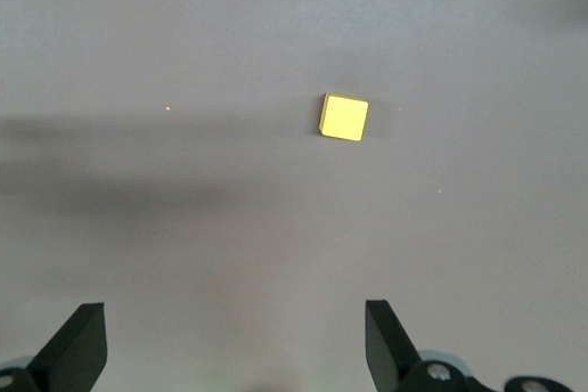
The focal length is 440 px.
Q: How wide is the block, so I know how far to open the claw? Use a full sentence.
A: The width across the block works out to 5.6cm.
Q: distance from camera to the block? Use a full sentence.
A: The camera is separated from the block by 54.8cm.
